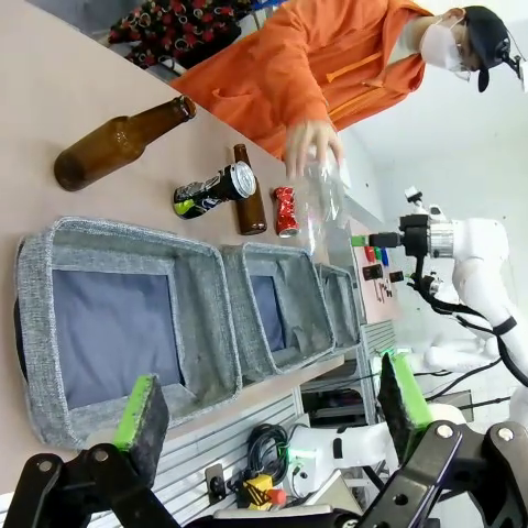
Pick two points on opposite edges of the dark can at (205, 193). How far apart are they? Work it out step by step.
Real span ~ 13.6 cm
Endpoints: (174, 206), (253, 175)
Span in the image = sqrt((253 - 174)**2 + (206 - 175)**2) = 85 px
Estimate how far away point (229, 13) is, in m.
1.292
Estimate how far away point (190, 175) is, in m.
0.689
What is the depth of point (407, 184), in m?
3.446
